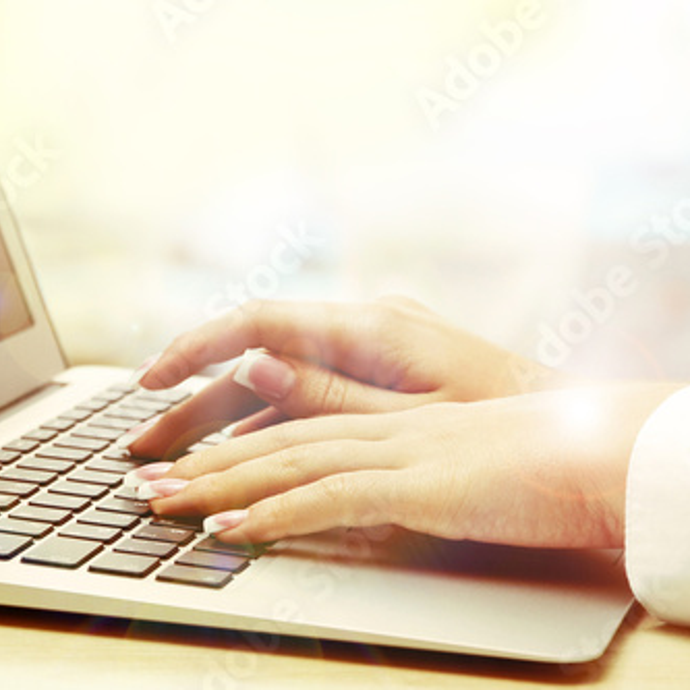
1. What distance separates the keyboard key near (61, 552) from the laptop keyboard near (65, 502)?
Options: 1.4cm | 2.0cm | 4.1cm | 2.8cm
4.1cm
